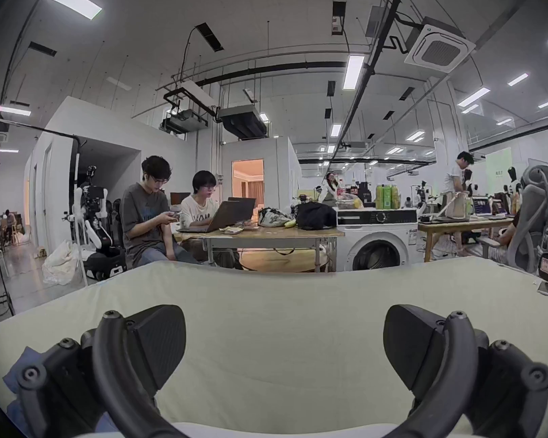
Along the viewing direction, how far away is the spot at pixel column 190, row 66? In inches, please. About 163.1 inches.
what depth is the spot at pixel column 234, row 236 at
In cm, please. About 102.8 centimeters.
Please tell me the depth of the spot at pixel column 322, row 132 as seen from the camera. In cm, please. About 767.5 centimeters.
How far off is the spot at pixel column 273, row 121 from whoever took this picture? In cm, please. About 746.7 centimeters.
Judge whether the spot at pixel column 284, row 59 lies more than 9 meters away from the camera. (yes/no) No.
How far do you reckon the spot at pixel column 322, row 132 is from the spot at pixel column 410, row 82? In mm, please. About 4325 millimeters.
